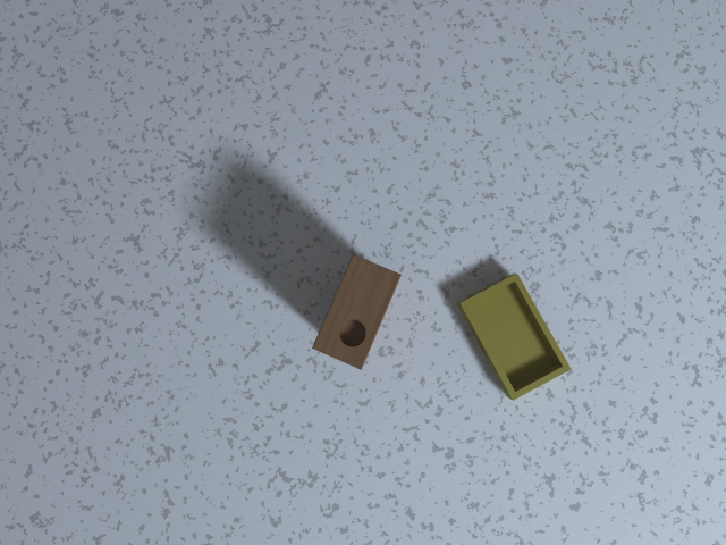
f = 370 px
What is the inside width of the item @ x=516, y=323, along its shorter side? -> 0.04 m
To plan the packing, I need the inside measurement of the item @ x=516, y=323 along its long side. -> 0.07 m
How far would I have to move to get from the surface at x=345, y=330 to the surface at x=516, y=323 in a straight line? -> 0.14 m
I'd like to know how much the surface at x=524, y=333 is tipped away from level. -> 0 deg
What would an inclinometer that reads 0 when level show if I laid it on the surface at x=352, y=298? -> 0 deg
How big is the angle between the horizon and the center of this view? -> 84 deg
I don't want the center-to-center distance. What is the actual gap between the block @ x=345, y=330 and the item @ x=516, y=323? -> 0.05 m
